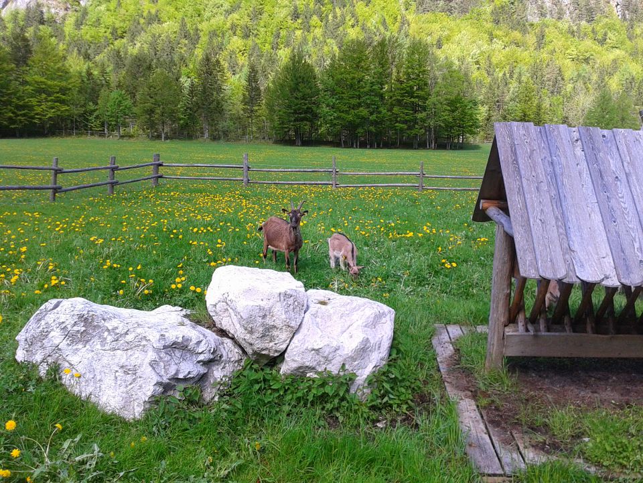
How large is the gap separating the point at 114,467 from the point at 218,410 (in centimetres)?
88

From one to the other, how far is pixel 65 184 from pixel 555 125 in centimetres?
1887

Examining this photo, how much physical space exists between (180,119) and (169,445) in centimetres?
7280

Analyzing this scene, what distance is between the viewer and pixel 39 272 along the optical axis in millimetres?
6477

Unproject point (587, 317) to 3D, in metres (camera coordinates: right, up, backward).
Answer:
(2.43, -0.69, -4.15)

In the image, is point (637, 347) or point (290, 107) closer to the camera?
point (637, 347)

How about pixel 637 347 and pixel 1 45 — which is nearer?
pixel 637 347

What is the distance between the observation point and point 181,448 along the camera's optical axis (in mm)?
3139

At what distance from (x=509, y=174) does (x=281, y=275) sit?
2.52 m

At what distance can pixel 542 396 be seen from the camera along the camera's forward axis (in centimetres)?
390

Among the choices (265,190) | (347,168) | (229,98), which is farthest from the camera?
(229,98)

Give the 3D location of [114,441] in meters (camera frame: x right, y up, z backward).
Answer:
(-1.42, -1.37, -3.11)

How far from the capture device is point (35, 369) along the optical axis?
369cm

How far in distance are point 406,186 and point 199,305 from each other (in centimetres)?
1514

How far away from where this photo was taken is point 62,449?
9.63 feet

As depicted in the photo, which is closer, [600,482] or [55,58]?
[600,482]

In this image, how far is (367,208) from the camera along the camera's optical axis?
13.0m

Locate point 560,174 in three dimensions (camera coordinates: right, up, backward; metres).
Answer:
(1.87, 0.52, -3.56)

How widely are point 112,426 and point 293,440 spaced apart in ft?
4.30

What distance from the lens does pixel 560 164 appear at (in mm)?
3629

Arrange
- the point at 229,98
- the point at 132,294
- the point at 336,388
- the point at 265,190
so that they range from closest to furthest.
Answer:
the point at 336,388 < the point at 132,294 < the point at 265,190 < the point at 229,98

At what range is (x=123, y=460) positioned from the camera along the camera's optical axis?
9.60 feet

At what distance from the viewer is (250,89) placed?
71.6 metres
